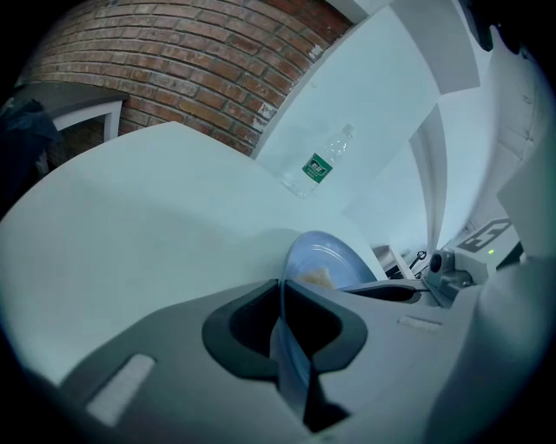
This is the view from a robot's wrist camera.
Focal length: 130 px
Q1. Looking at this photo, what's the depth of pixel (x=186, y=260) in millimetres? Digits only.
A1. 98

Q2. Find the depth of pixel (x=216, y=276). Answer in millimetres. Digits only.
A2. 108

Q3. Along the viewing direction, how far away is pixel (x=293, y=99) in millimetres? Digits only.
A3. 273

